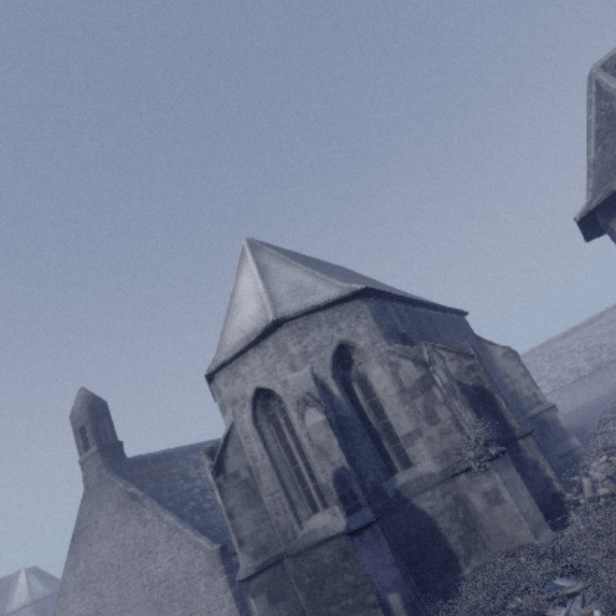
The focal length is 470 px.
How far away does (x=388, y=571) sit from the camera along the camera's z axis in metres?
9.33

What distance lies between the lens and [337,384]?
39.9ft

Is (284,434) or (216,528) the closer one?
(284,434)

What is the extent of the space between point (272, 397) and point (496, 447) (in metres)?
5.81

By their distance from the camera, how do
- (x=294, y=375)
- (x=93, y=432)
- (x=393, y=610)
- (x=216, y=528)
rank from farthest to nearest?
1. (x=93, y=432)
2. (x=216, y=528)
3. (x=294, y=375)
4. (x=393, y=610)

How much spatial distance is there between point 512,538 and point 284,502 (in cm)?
539

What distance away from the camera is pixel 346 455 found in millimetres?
10687

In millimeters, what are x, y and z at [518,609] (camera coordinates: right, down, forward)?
(3474, 5005, 7725)

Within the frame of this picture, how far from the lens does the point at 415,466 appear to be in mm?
11863

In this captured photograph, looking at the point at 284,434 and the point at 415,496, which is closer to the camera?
the point at 415,496

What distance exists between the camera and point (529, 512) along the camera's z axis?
33.7 ft

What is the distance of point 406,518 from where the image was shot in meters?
10.8

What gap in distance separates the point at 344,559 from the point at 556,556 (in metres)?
4.49

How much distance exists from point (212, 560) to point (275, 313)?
34.0 ft

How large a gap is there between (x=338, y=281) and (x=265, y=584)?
825 cm

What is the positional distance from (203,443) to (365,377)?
18.4m

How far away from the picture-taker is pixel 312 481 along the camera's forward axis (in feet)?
39.7

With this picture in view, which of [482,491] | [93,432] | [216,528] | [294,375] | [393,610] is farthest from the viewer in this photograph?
[93,432]

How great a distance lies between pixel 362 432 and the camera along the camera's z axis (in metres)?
11.7

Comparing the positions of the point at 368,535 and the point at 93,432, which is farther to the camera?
the point at 93,432

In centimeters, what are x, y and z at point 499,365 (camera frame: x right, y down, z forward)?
(830, 254, 2050)

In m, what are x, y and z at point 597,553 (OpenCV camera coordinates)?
(4.74, 4.04, 7.68)

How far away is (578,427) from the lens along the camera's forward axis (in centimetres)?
3395
